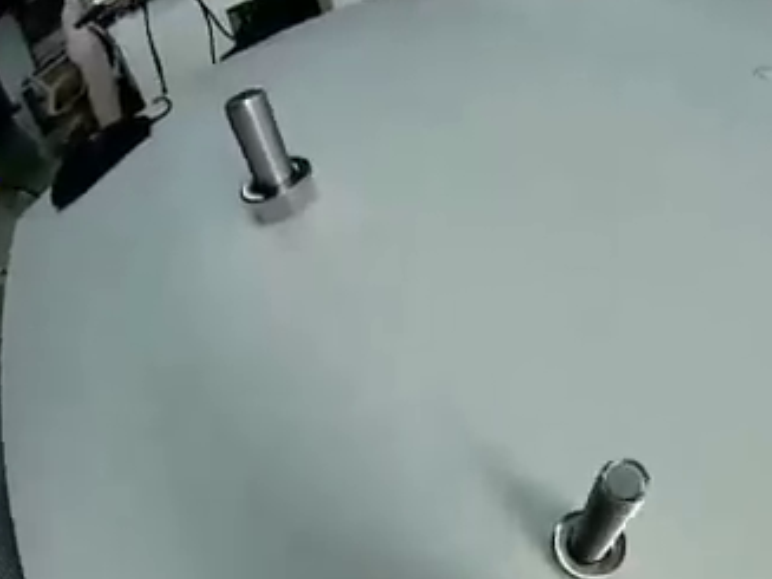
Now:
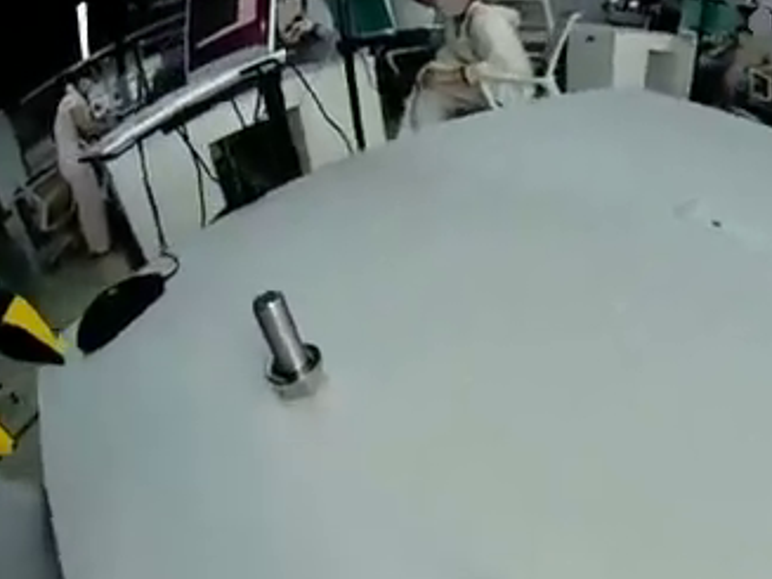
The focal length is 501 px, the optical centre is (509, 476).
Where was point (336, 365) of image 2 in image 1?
[330, 184]
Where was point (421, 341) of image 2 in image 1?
[437, 158]
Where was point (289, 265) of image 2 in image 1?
[293, 92]
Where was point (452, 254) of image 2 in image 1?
[483, 76]
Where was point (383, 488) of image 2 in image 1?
[368, 321]
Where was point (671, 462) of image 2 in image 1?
[744, 323]
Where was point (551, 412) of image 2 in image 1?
[594, 243]
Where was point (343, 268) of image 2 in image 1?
[354, 90]
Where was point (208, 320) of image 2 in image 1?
[195, 153]
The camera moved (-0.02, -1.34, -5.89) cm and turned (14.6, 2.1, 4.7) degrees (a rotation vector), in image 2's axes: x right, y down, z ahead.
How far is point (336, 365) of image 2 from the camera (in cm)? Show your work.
In image 1: (330, 184)
Lens distortion: too large to triangulate
Depth by eye ≈ 30.2 cm
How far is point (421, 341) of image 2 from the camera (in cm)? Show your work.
In image 1: (437, 158)
Lens distortion: too large to triangulate
Depth by eye ≈ 31.1 cm
